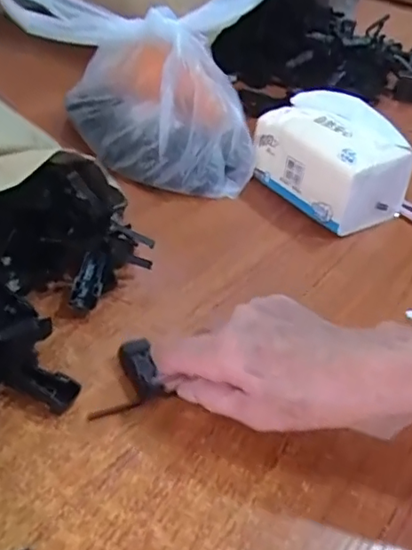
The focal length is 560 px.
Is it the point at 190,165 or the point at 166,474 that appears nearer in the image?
the point at 166,474

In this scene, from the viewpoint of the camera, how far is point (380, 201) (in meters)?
0.530

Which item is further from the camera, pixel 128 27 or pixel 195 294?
pixel 128 27

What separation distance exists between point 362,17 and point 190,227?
1.082 metres

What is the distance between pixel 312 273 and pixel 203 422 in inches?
7.06

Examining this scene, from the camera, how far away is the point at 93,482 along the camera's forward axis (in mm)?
319

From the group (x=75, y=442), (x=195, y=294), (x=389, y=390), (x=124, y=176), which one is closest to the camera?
(x=389, y=390)

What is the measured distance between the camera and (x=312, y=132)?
51.6 centimetres

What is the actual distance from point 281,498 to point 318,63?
0.646 meters

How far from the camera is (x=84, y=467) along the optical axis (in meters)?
0.324

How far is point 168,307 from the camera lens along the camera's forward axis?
434mm

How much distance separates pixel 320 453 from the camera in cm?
34.2

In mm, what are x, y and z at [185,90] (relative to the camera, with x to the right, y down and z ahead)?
(-20, -177, 531)

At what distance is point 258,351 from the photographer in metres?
0.313

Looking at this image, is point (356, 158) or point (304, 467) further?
point (356, 158)

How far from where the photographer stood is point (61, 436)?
34.1 cm

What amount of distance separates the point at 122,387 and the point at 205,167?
25.2 centimetres

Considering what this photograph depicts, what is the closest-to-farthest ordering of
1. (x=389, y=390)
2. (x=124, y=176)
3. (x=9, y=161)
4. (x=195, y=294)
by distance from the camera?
(x=389, y=390), (x=9, y=161), (x=195, y=294), (x=124, y=176)

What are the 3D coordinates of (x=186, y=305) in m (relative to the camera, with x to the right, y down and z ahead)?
(-0.016, 0.024, 0.441)

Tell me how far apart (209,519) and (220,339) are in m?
0.096

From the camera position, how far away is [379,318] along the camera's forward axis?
0.450 metres

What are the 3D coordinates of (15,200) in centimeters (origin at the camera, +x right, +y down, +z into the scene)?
(-13.6, -5.3, 39.7)

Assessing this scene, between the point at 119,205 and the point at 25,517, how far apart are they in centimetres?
27.0
